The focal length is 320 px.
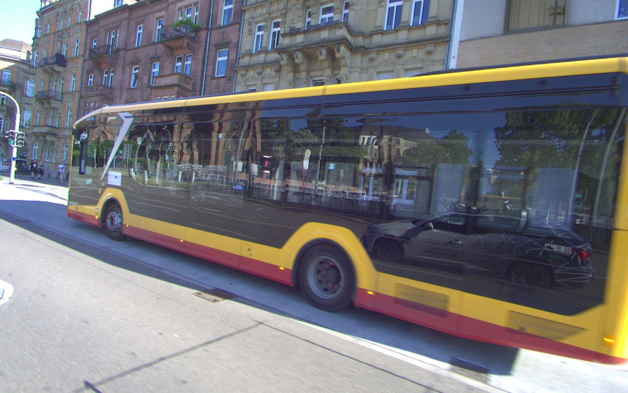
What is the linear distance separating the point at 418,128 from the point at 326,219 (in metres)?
1.68

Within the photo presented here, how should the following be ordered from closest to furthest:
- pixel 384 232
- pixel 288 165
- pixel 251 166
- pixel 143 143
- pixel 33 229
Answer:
pixel 384 232 → pixel 288 165 → pixel 251 166 → pixel 143 143 → pixel 33 229

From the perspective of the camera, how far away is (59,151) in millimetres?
34842

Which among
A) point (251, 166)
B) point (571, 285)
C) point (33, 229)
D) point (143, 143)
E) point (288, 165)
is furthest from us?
point (33, 229)

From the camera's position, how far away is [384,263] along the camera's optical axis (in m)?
4.07

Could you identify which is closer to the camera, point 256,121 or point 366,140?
point 366,140

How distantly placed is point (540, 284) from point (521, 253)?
325 mm

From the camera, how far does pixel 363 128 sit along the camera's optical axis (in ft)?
14.1

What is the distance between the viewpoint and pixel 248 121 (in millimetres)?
5422

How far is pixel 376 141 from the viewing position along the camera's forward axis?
4.42 meters

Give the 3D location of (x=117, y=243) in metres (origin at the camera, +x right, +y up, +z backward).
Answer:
(-4.65, -0.86, -7.59)

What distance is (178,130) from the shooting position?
6.49 m

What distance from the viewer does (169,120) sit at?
6.56m

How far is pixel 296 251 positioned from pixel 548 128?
340 cm

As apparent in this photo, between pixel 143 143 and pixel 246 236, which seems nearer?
pixel 246 236

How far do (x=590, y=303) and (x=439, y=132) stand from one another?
2208mm

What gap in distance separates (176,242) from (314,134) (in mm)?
3616

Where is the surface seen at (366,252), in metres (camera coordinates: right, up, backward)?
(0.69, -0.60, -4.32)

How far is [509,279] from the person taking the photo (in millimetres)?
3422

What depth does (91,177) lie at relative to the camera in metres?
8.35

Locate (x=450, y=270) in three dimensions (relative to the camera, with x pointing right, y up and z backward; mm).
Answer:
(1539, -713, -3687)

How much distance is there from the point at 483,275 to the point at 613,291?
1071mm

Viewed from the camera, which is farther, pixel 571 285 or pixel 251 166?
pixel 251 166
